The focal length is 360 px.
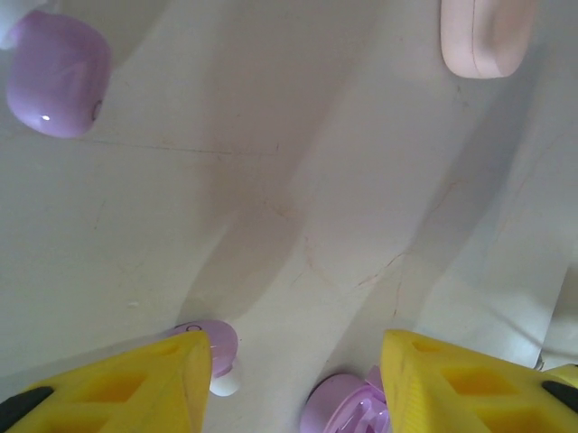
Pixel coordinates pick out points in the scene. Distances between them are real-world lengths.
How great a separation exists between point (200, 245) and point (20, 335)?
4.5cm

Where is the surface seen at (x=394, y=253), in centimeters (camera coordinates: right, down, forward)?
(5.1, 1.8, 17.3)

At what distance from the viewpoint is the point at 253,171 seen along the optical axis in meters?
0.107

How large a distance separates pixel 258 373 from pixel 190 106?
9.7 cm

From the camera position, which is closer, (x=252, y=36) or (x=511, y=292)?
(x=252, y=36)

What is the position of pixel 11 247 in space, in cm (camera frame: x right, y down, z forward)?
(-5.8, 0.7, 7.3)

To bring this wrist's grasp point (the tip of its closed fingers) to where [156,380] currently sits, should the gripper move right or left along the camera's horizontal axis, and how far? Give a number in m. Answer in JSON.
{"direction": "left", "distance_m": 0.027}

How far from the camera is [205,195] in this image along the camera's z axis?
9.9 centimetres

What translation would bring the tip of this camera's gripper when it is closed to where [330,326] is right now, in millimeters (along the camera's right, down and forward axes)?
(16, 13, 60)

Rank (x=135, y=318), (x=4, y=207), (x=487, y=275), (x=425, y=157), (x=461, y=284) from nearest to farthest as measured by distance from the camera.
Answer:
(x=4, y=207)
(x=135, y=318)
(x=425, y=157)
(x=461, y=284)
(x=487, y=275)

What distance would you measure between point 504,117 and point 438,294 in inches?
4.60

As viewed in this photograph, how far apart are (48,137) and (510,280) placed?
0.359m

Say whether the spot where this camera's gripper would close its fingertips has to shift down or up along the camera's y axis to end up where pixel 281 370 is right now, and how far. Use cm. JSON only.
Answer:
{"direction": "down", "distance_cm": 2.6}

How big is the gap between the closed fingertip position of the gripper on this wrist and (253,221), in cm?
4.0

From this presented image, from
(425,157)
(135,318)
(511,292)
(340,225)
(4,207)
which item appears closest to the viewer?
(4,207)

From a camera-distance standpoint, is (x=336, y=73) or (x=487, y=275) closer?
(x=336, y=73)

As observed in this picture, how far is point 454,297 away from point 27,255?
24.1 cm

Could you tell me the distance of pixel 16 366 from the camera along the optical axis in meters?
0.079

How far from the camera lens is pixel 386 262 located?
0.559 ft

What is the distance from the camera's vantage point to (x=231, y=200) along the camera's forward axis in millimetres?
105

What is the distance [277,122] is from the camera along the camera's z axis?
10.8cm

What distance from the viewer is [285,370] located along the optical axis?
0.142 meters

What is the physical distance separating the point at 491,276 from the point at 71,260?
11.57 inches

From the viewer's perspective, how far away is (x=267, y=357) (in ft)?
0.437

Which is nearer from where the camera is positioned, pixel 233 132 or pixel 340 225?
pixel 233 132

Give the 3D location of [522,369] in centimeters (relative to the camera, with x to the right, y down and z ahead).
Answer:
(4.5, 3.0, 6.8)

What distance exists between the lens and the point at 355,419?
0.516ft
